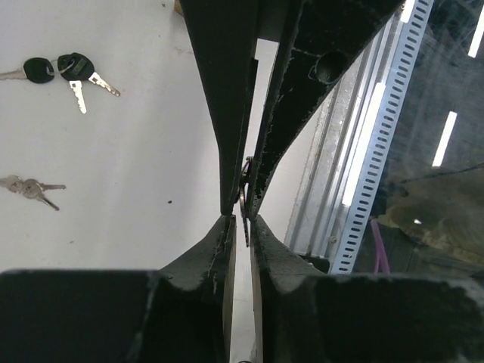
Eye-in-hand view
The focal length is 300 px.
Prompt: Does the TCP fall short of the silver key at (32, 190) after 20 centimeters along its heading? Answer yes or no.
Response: No

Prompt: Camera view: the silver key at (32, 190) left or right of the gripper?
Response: Left

